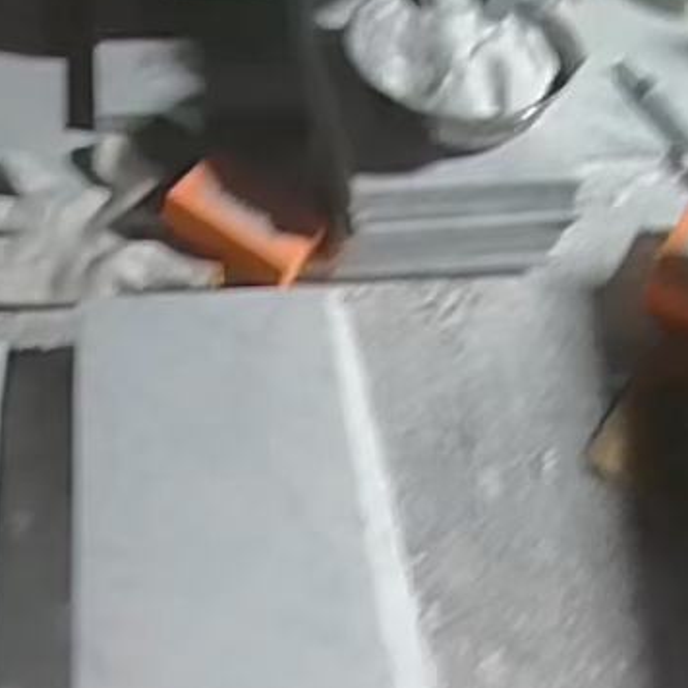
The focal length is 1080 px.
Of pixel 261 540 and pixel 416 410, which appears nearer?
pixel 261 540

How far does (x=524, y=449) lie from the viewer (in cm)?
66.9

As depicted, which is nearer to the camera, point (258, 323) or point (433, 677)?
point (433, 677)

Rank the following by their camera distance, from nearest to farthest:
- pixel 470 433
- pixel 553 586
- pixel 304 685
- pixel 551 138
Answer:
1. pixel 304 685
2. pixel 553 586
3. pixel 470 433
4. pixel 551 138

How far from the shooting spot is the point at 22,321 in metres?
0.694

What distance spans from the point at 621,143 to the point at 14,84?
474mm

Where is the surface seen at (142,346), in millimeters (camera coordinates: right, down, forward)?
(-118, 2, 634)

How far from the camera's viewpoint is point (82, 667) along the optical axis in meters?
0.503

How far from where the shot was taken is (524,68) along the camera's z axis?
2.346ft

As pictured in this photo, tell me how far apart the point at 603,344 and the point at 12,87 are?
48.0 centimetres

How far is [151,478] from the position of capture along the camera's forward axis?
0.574 meters

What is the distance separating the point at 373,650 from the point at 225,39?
21.87 inches

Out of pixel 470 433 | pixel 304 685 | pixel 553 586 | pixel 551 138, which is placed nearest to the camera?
pixel 304 685

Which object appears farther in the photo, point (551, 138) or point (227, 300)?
point (551, 138)

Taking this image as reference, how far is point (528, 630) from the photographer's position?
1.923 feet

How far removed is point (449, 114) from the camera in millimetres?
675

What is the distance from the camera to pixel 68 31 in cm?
87.7

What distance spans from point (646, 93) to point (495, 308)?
0.272 m

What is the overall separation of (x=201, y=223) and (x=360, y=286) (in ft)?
0.390

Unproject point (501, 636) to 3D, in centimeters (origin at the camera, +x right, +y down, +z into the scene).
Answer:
(8.6, 15.9, 58.2)

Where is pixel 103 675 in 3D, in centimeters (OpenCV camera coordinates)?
(-11.4, 15.6, 50.4)

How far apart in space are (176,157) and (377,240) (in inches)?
6.96

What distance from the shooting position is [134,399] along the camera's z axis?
60.8cm
